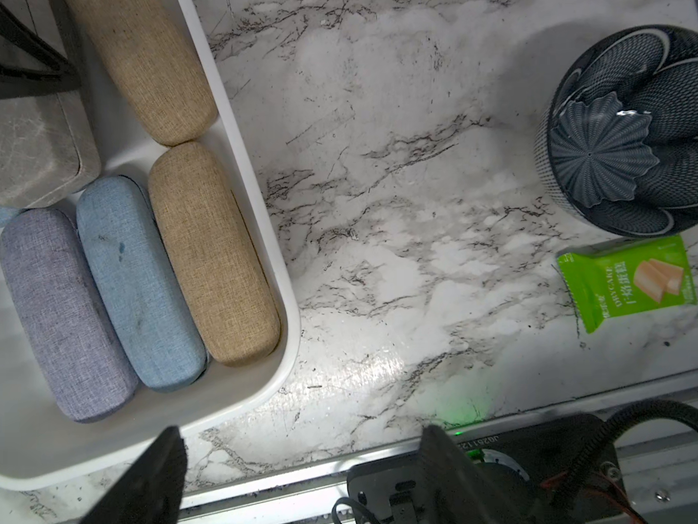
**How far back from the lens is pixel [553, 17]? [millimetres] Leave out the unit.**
285

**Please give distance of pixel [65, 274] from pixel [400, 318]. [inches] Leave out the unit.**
10.2

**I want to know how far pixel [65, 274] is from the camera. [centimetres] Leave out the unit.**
23.1

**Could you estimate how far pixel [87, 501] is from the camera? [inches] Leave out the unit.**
10.9

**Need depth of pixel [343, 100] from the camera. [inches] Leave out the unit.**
10.9

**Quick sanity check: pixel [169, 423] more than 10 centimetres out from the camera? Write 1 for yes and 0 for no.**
1

